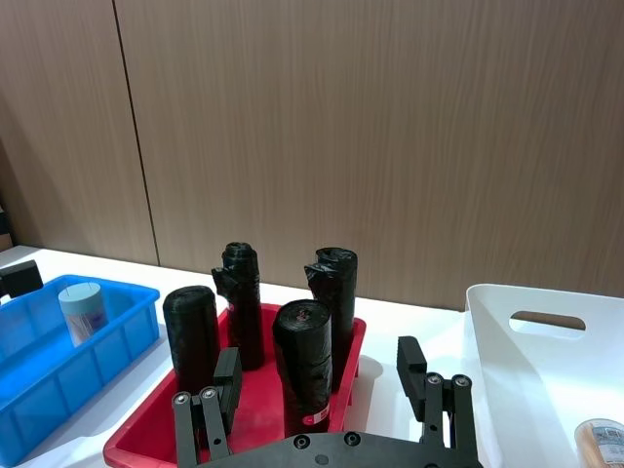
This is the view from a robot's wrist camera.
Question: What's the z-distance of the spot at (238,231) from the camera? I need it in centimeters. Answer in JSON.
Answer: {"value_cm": 67.8}

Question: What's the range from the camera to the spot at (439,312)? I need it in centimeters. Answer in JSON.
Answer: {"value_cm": 60.3}

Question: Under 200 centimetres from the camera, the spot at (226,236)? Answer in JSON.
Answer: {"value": true}

